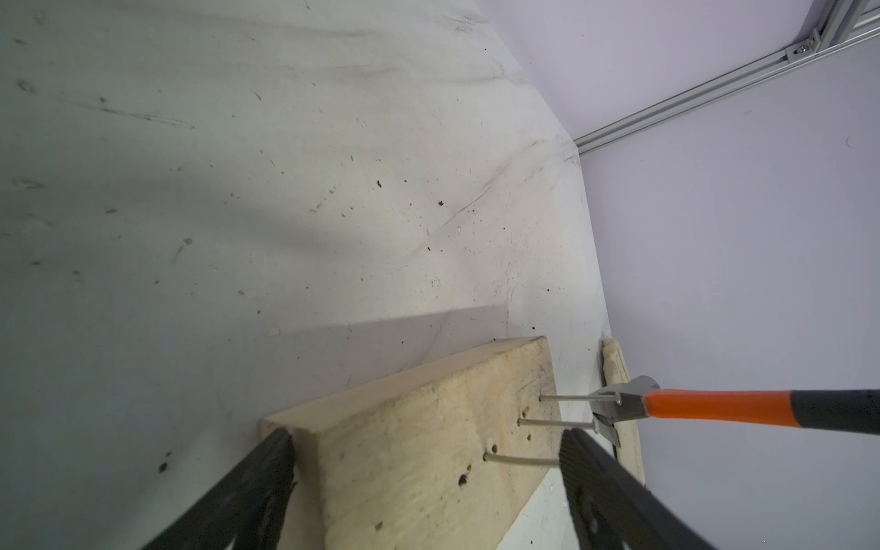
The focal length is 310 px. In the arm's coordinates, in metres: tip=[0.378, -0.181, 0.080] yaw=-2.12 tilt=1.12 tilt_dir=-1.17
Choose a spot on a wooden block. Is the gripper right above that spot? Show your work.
Wooden block: pixel (398, 486)
Spot straight below the gripper: (388, 440)
Error right in the image ≈ 0.007 m
Error up in the image ≈ -0.015 m
Image right, in the arm's axes = (cos(yaw), sin(yaw)) = (cos(-2.12), sin(-2.12)) = (-0.522, -0.853)
Image up, in the arm's axes = (-sin(yaw), cos(yaw)) = (0.853, -0.522)
Move = error right · image right + error up · image up = 0.007 · (-0.522, -0.853) + (-0.015) · (0.853, -0.522) = (-0.016, 0.002) m
Target = tip + move = (0.378, -0.181) + (-0.016, 0.002) = (0.362, -0.179) m
Length of the move = √((-0.016)² + 0.002²) = 0.016 m
Lined up (within 0.02 m)? 0.016 < 0.02, so yes
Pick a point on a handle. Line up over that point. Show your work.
Handle: pixel (707, 405)
Spot straight below the gripper: (388, 440)
Error right in the image ≈ 0.175 m
Error up in the image ≈ 0.007 m
Image right, in the arm's axes = (cos(yaw), sin(yaw)) = (cos(-2.12), sin(-2.12)) = (-0.522, -0.853)
Image up, in the arm's axes = (-sin(yaw), cos(yaw)) = (0.853, -0.522)
Move = error right · image right + error up · image up = 0.175 · (-0.522, -0.853) + 0.007 · (0.853, -0.522) = (-0.085, -0.153) m
Target = tip + move = (0.378, -0.181) + (-0.085, -0.153) = (0.293, -0.334) m
Length of the move = √((-0.085)² + (-0.153)²) = 0.175 m
Lined up to begin with (within 0.02 m)? 0.175 ≥ 0.02, so no
